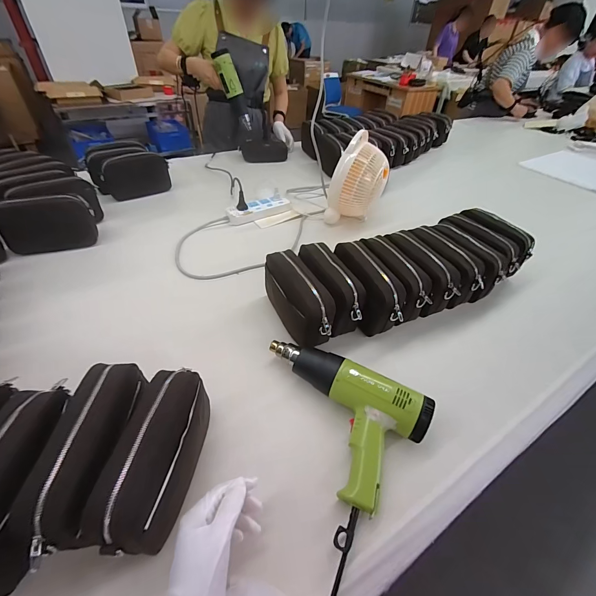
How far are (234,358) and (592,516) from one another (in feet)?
4.574

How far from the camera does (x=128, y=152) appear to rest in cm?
97.2

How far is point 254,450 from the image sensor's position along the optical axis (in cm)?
44.0

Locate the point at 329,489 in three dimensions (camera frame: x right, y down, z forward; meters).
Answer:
(0.043, 0.259, 0.410)

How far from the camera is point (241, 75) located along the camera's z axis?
4.029ft

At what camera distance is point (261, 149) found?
122.6 cm

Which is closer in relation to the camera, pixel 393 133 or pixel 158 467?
pixel 158 467

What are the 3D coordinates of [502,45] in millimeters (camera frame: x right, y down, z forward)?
(1129, -1393, 1669)

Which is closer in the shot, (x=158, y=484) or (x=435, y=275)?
(x=158, y=484)

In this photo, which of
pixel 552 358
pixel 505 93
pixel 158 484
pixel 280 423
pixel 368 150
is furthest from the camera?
pixel 505 93

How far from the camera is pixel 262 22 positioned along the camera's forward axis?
1.208 meters

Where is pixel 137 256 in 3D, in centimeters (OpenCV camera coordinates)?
(-41.7, -10.8, 78.3)

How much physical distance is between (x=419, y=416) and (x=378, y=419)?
0.057 metres

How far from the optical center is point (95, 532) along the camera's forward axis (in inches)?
11.31

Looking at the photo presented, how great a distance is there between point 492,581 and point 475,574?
0.179 feet

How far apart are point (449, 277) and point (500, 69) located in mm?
1866

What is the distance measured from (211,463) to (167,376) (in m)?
0.140

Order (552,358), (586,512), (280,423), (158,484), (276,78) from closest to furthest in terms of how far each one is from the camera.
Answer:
(158,484) < (280,423) < (552,358) < (586,512) < (276,78)

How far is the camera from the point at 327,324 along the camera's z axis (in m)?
0.520

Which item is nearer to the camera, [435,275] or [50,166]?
[435,275]

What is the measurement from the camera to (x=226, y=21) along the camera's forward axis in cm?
115.6

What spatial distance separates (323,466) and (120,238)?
2.491ft

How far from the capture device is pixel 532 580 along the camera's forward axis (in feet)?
3.489
